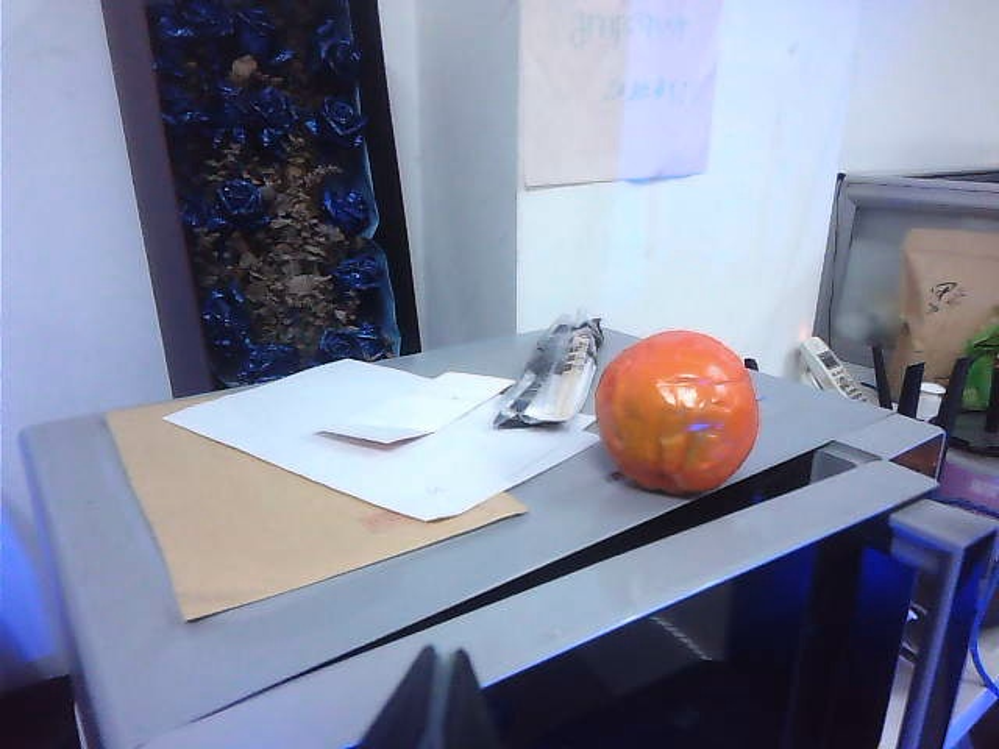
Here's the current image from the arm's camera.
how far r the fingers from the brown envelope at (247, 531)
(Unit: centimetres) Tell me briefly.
About 22.9 centimetres straight-line.
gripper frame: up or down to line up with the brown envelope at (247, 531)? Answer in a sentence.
It's down in the gripper's frame.
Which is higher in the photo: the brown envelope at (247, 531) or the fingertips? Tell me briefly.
In the photo, the brown envelope at (247, 531) appears higher than the fingertips.
